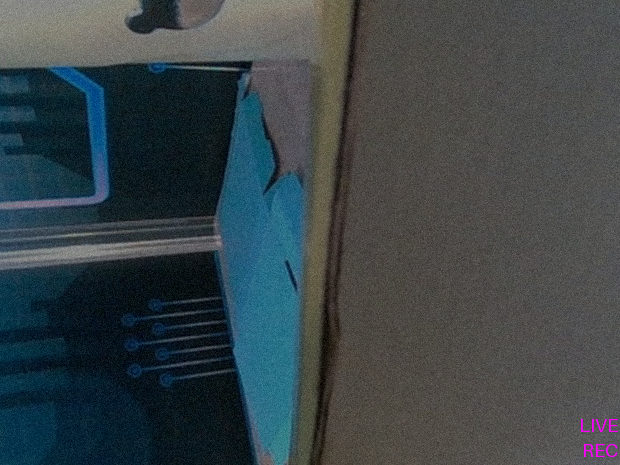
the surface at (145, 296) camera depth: 843 millimeters
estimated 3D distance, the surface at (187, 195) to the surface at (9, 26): 593 millimeters
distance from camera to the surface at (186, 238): 873 millimeters
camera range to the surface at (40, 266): 821 millimeters
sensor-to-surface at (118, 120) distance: 672 millimeters
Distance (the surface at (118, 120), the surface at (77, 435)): 391 millimeters
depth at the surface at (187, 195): 836 millimeters
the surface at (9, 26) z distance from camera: 246 millimeters
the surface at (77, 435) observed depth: 728 millimeters
